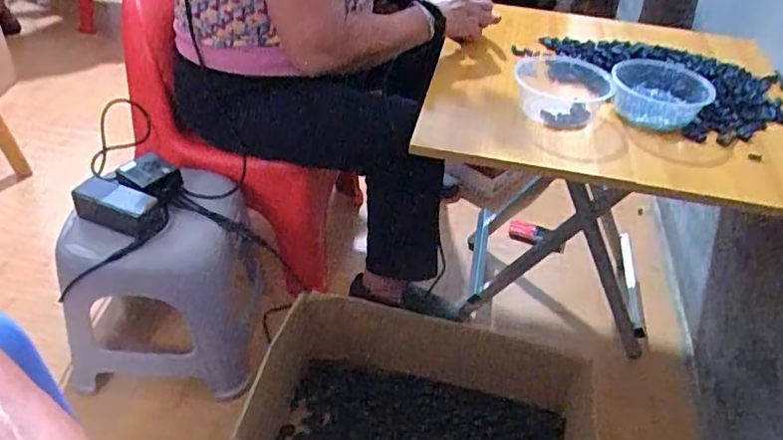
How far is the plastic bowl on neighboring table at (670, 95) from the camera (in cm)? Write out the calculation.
Endpoints: (610, 76), (716, 94)
Real size: about 15.7 cm
Size in the image = sqrt((716 - 610)^2 + (94 - 76)^2) = 108 px
Focal length: about 600 px
Distance from the camera = focal length * real size / size in the image = 600 * 15.7 / 108 = 87.2 cm
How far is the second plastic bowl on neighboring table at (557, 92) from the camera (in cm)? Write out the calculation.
Endpoints: (518, 91), (613, 91)
Real size: about 14.7 cm
Size in the image = 613 - 518 = 95 px
Distance from the camera = focal length * real size / size in the image = 600 * 14.7 / 95 = 92.8 cm
